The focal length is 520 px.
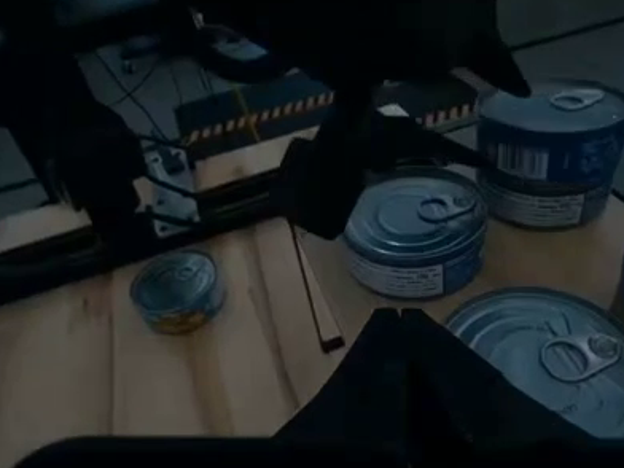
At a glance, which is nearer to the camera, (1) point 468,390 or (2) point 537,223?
(1) point 468,390

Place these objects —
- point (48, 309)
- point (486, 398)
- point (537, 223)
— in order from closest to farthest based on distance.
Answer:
1. point (486, 398)
2. point (537, 223)
3. point (48, 309)

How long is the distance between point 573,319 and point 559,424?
17.8 cm

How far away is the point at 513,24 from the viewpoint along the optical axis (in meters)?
2.964

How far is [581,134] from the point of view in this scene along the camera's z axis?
269mm

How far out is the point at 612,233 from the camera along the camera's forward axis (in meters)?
0.291

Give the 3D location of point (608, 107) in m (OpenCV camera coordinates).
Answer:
(0.169, -0.072, 0.283)

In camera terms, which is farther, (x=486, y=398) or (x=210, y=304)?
(x=210, y=304)

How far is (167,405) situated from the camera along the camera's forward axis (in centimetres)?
43.3

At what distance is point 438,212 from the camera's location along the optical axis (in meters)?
0.286

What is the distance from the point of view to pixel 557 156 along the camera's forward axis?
27.7 centimetres

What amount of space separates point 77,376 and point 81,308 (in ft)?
0.305

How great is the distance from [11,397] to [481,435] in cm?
51.7

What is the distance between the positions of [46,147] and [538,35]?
2914 millimetres

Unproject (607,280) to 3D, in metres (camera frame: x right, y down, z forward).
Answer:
(0.159, 0.025, 0.265)

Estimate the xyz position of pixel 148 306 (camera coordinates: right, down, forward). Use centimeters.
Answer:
(-15.1, 6.8, 49.1)

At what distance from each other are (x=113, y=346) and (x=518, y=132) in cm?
40.4

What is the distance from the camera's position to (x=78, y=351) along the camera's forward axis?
0.499 m

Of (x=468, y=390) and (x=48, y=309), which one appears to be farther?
(x=48, y=309)

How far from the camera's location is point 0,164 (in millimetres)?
2642

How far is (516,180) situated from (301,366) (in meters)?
0.242

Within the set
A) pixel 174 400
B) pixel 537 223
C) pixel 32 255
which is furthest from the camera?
pixel 32 255

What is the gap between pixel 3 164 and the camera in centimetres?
263.6
